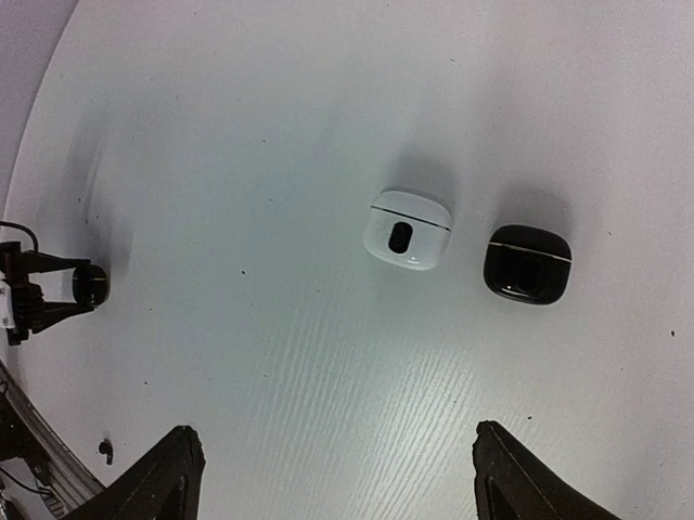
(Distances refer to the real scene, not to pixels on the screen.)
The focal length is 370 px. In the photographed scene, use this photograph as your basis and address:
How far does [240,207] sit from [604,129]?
0.914ft

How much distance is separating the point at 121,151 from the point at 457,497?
45.0 centimetres

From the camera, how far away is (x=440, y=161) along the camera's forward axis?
0.238 m

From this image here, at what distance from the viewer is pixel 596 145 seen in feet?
0.661

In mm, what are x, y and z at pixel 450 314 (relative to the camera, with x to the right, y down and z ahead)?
(72, 35, 232)

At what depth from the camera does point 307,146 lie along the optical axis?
0.271m

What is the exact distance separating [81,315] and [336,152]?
0.346 meters

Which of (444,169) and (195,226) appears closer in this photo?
(444,169)

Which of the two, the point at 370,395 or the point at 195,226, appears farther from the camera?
the point at 195,226

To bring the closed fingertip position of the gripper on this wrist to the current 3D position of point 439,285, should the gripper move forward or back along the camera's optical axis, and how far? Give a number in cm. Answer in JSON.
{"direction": "forward", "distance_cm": 14.2}

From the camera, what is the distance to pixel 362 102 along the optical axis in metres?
0.258

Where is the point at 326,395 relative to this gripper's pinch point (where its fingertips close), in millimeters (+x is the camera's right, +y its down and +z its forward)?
(-8, 46, 165)

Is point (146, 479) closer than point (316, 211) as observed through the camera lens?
Yes

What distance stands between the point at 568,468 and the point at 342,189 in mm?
258

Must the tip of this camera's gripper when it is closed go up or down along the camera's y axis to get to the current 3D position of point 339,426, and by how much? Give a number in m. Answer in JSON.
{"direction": "down", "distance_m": 0.069}

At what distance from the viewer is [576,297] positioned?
20.5cm

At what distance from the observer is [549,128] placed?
21.3cm

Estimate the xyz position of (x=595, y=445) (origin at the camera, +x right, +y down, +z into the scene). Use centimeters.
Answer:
(17.6, 12.7, 19.2)

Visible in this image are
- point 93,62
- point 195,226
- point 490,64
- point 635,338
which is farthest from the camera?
point 93,62

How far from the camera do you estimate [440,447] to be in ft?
0.752

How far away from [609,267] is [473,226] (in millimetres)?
97

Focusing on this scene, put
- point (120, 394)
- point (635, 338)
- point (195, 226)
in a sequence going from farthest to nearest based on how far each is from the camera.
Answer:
point (120, 394) > point (195, 226) > point (635, 338)

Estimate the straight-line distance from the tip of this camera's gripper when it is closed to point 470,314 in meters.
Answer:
0.160

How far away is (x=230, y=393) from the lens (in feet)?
0.939

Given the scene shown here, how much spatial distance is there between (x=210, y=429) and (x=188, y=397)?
0.118ft

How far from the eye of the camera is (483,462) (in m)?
0.087

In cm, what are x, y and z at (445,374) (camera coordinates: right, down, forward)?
(7.0, 7.5, 23.1)
